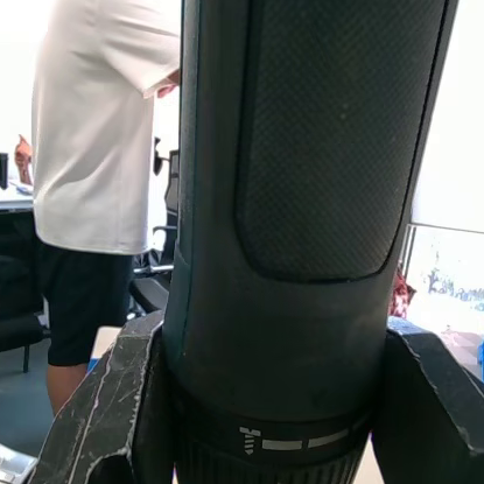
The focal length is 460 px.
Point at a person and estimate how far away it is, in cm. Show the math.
Position in the image: (107, 134)
Edges: (34, 188), (147, 211)
Apparent span = sqrt((147 - 34)^2 + (211 - 188)^2) = 115 px
Real span: about 24.6 cm
Distance = focal length * real span / apparent span = 460 * 24.6 / 115 = 98.4 cm
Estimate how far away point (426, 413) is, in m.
0.066
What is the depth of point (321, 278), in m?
0.064
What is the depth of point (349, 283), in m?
0.065
